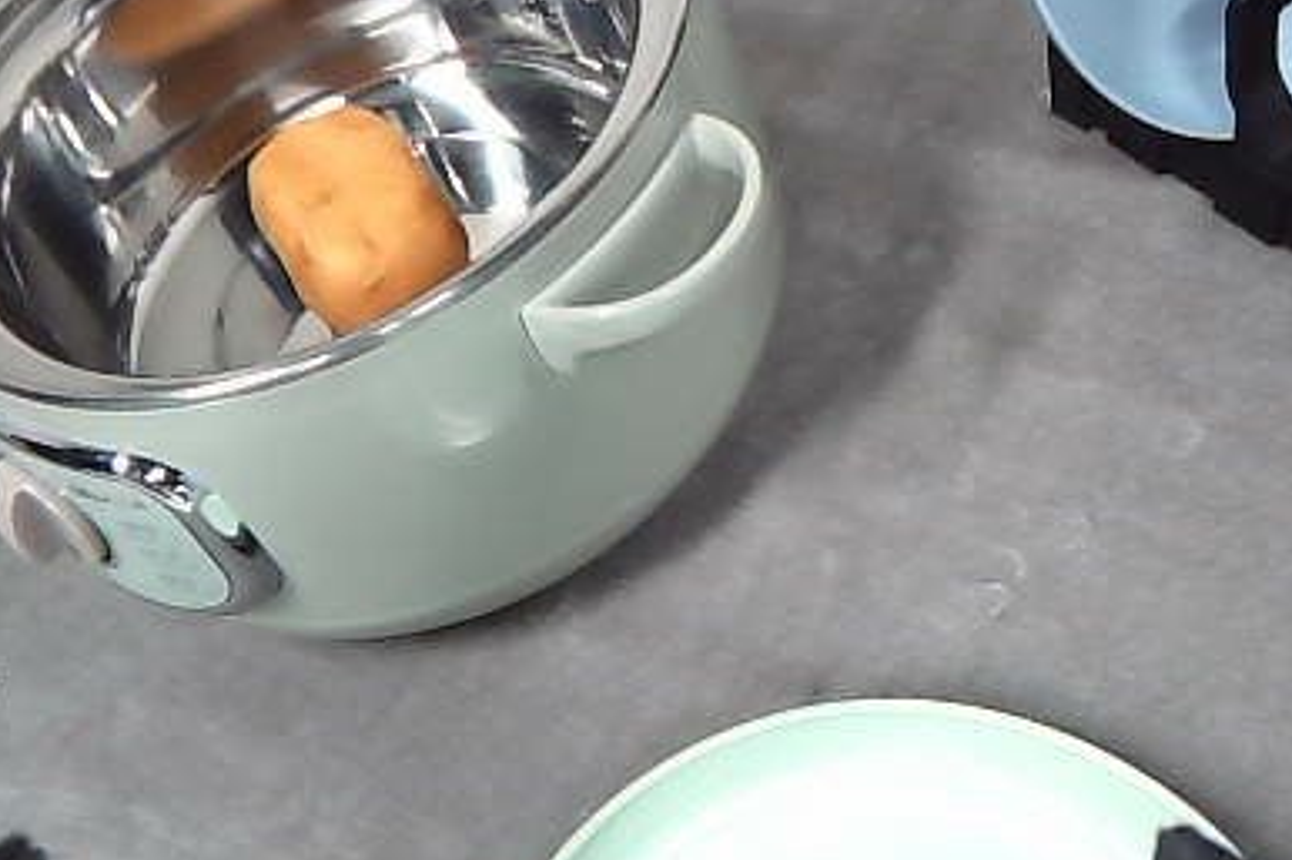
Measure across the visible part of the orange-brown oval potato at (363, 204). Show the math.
Physical span ~ 5.0 cm
Endpoints: (278, 255), (425, 168)
Span in pixels = sqrt((425 - 278)**2 + (255 - 168)**2) = 171 px
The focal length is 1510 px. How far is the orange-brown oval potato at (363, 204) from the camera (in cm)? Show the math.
Depth = focal length * physical span / span in pixels = 1510 * 5.0 / 171 = 44.2 cm
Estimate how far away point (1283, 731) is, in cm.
37.7
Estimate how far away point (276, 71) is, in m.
0.51
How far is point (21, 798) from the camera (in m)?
0.47
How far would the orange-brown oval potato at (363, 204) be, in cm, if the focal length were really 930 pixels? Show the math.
Depth = focal length * physical span / span in pixels = 930 * 5.0 / 171 = 27.2 cm
